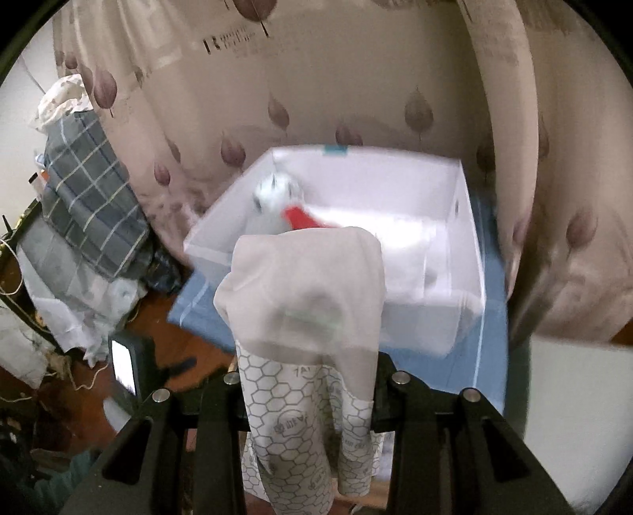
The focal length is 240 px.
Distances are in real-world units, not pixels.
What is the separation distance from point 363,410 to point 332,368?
18mm

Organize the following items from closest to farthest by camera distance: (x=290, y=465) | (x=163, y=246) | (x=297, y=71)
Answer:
1. (x=290, y=465)
2. (x=297, y=71)
3. (x=163, y=246)

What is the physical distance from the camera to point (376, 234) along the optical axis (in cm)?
35.2

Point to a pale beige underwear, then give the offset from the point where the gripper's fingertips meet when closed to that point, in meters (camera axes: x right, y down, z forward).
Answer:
(305,277), offset (-0.004, -0.034, -0.058)

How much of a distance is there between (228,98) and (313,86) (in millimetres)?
195

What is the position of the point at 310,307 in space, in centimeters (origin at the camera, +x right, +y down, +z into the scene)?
(-0.2, 1.1, 7.0)

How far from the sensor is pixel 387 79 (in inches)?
11.41

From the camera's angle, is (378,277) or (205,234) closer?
(378,277)

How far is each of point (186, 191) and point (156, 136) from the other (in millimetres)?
188

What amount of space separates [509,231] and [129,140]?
2.859ft

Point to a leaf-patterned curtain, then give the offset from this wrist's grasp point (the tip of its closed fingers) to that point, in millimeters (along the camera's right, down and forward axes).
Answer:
(317, 79), offset (1, -372, 210)

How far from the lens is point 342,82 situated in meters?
0.33

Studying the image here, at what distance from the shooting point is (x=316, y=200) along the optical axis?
0.40 m

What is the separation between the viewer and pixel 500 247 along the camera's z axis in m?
0.28

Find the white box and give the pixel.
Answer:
[455,238]

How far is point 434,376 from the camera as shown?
0.21 metres

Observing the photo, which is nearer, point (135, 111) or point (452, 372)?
point (452, 372)

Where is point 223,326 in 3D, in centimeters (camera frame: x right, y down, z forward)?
(-11.5, 7.2, 28.5)

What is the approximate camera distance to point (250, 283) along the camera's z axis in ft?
0.24

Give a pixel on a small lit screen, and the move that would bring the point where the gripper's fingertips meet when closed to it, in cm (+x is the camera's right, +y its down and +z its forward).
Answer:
(122,365), offset (-20.0, 6.3, 5.0)

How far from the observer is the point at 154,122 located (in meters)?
0.43
